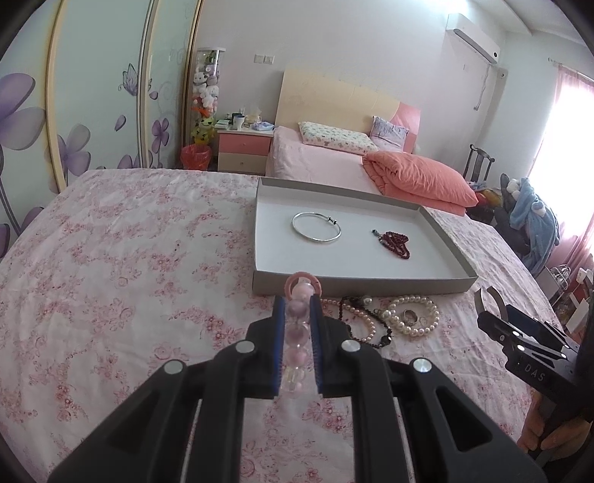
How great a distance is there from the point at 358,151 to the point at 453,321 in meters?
1.75

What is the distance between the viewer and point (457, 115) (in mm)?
2008

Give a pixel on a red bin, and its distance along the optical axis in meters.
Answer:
(196, 156), 1.670 meters

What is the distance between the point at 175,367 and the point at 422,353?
23.5 cm

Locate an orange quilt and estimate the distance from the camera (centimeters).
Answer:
(415, 178), 113.0 centimeters

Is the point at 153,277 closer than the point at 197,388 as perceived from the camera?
No

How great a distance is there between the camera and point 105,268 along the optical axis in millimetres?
199

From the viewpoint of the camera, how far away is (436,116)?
2023 mm

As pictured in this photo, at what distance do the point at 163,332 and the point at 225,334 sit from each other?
57 millimetres

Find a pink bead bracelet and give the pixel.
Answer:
(297, 328)

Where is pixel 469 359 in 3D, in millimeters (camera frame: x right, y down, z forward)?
(207, 141, 196)

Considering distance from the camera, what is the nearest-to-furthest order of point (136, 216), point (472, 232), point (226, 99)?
point (136, 216)
point (472, 232)
point (226, 99)

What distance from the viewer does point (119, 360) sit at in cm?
13.4

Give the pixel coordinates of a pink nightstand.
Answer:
(243, 148)

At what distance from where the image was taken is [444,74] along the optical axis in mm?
1686

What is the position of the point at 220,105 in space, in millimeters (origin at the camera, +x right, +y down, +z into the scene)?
(-704, -1247, 1802)

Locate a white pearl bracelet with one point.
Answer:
(414, 316)

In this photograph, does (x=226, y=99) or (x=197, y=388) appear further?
(x=226, y=99)

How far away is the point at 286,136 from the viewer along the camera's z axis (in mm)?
1760

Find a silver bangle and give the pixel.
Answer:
(316, 227)

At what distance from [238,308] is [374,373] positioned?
0.17 metres

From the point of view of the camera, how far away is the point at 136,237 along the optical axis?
248 millimetres

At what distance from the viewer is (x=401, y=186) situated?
45.27 inches
